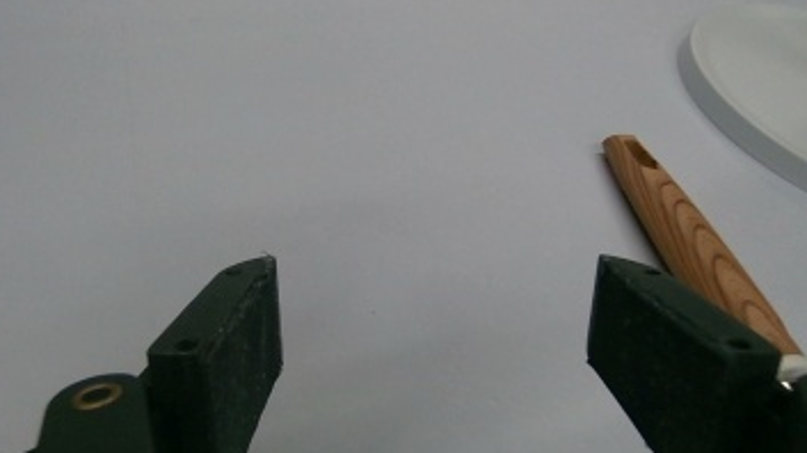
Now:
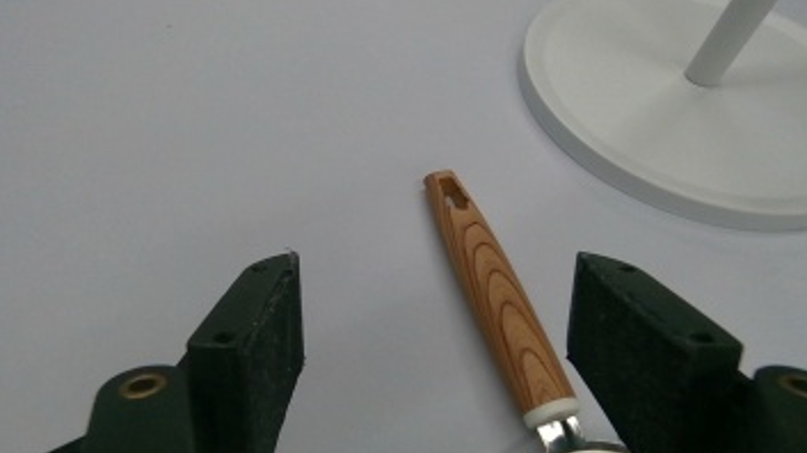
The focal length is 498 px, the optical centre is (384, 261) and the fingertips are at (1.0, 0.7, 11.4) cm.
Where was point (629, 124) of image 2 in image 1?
[803, 126]
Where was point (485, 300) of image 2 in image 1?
[693, 252]
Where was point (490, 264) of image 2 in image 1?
[693, 220]
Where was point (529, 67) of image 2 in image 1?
[698, 60]
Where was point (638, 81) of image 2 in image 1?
out of view
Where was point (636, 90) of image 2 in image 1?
out of view
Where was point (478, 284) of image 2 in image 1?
[683, 237]
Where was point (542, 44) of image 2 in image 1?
[707, 43]
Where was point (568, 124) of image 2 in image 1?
[744, 115]
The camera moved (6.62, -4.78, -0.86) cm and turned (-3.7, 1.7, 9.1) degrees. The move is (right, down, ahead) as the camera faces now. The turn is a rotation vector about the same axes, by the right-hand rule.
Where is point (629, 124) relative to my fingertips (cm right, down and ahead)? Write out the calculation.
Same point in image 1: (803, 126)
Lens distortion: small
Corrected for the turn = (803, 126) rotated by (3.7, -1.7, -9.1) degrees = (759, 31)
Parallax in x = 759 - 629 = 130 px
Pixels from centre = 759 - 384 = 375 px
Depth = (focal length * move right - pixels from centre * move ahead) / parallax = (498 * 6.62 - 375 * (-0.86)) / 130 = (3296.76 - (-322.5)) / 130 = 3619.26 / 130 = 27.8 cm
Right of the camera = (x - centre x) * depth / focal length = (629 - 384) * 27.8 / 498 = 13.7 cm
Down from the camera = (y - centre y) * depth / focal length = (124 - 261) * 27.8 / 498 = -7.6 cm
Offset = (right, down, depth) - fingertips = (13.7, -7.6, 27.8) - (1.0, 0.7, 11.4) = (12.7, -8.3, 16.4) cm
Is that point where the fingertips would close? no
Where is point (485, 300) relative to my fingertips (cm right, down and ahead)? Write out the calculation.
Same point in image 1: (693, 252)
Lens distortion: small
Corrected for the turn = (693, 252) rotated by (3.7, -1.7, -9.1) degrees = (667, 173)
Parallax in x = 667 - 485 = 182 px
Pixels from centre = 667 - 384 = 283 px
Depth = (focal length * move right - pixels from centre * move ahead) / parallax = (498 * 6.62 - 283 * (-0.86)) / 182 = (3296.76 - (-243.38)) / 182 = 3540.14 / 182 = 19.5 cm
Right of the camera = (x - centre x) * depth / focal length = (485 - 384) * 19.5 / 498 = 4.0 cm
Down from the camera = (y - centre y) * depth / focal length = (300 - 261) * 19.5 / 498 = 1.5 cm
Offset = (right, down, depth) - fingertips = (4.0, 1.5, 19.5) - (1.0, 0.7, 11.4) = (3.0, 0.8, 8.1) cm
Is that point where the fingertips would close? no
